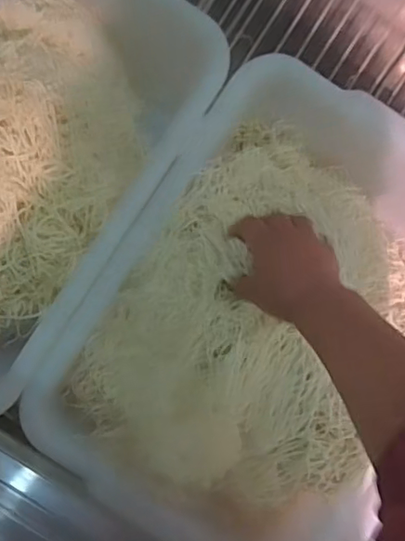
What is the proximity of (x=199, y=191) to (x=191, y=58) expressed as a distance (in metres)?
0.143

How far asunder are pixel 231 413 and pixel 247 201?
234 mm

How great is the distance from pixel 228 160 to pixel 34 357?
312 millimetres

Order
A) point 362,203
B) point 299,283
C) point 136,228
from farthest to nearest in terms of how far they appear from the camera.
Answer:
1. point 362,203
2. point 136,228
3. point 299,283

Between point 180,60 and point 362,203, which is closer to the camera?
point 180,60

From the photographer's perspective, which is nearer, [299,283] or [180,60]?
[299,283]

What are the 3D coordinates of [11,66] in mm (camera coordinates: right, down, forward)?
(-209, -218, 610)

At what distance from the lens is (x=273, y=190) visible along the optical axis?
65.7 cm

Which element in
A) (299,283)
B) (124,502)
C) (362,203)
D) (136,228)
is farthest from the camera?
(362,203)

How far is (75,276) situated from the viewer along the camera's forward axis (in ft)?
1.959

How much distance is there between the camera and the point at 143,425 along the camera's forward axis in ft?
1.903

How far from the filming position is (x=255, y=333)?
0.576m

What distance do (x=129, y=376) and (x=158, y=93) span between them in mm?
337

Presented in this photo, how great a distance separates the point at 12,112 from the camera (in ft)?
1.943

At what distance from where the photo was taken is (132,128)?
0.704 metres

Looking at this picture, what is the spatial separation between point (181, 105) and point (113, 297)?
228 millimetres

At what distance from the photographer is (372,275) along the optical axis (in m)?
0.663

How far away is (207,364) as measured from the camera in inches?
22.31

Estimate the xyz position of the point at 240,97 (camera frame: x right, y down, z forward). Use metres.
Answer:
(0.037, -0.192, 0.676)

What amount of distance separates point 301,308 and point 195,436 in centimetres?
18.0

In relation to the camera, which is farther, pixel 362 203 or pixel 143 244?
pixel 362 203

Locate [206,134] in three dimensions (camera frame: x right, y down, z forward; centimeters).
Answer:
(0.0, -14.7, 65.1)

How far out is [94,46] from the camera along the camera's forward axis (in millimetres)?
691
